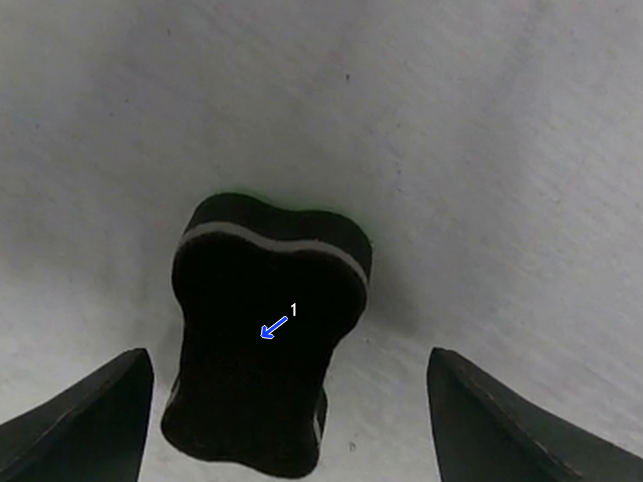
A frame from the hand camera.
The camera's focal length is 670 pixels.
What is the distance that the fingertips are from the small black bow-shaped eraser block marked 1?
12 millimeters.
